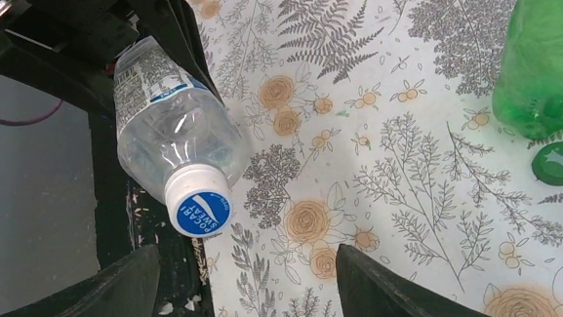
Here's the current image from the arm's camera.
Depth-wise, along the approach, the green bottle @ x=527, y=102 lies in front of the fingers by 0.127 meters.
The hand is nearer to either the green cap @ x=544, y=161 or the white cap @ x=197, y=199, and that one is the white cap.
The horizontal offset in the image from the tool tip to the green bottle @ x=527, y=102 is 0.179 meters right.
